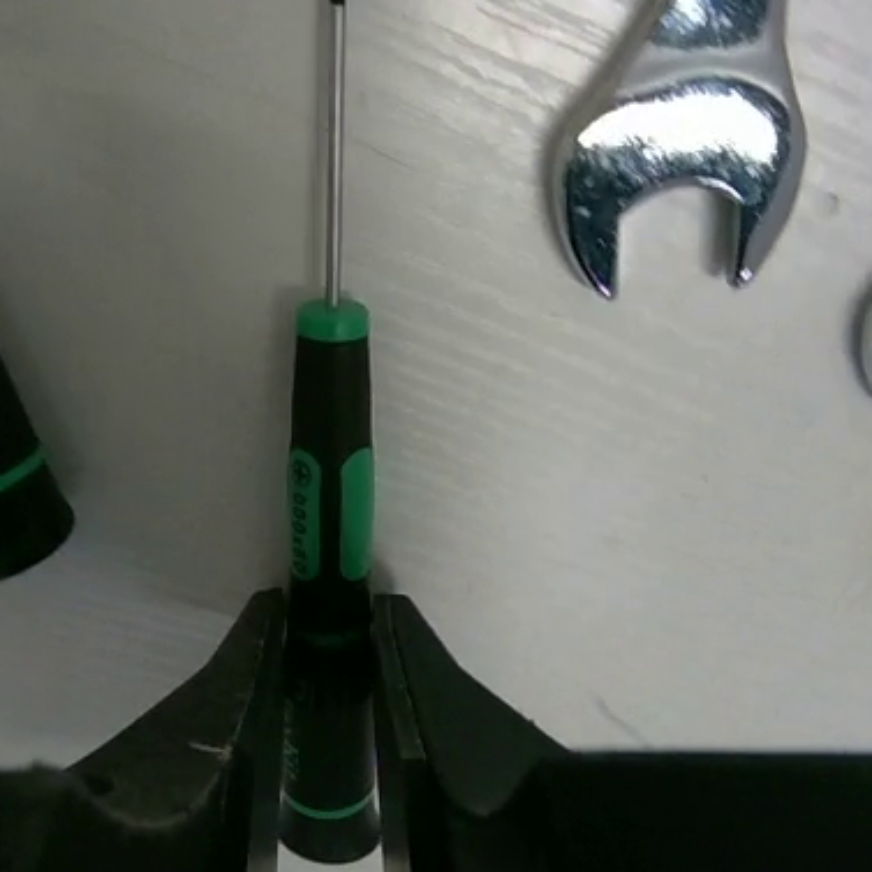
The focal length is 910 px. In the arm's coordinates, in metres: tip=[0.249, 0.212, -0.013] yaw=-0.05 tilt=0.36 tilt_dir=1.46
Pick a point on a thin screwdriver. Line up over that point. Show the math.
Thin screwdriver: at (331, 822)
Spot straight below the gripper: (327, 614)
Gap right in the image ≈ 0.000 m
Gap up in the image ≈ -0.027 m
Image right, in the arm's axes = (cos(yaw), sin(yaw)) = (cos(-0.05), sin(-0.05)) = (0.999, -0.050)
Image up, in the arm's axes = (-sin(yaw), cos(yaw)) = (0.050, 0.999)
Move = gap right × image right + gap up × image up = 0.000 × (0.999, -0.050) + (-0.027) × (0.050, 0.999) = (-0.001, -0.027) m
New position = tip + move = (0.249, 0.212) + (-0.001, -0.027) = (0.248, 0.185) m
Length of the move = √((-0.001)² + (-0.027)²) = 0.027 m
Lined up before moving (within 0.02 m)? 0.027 ≥ 0.02, so no
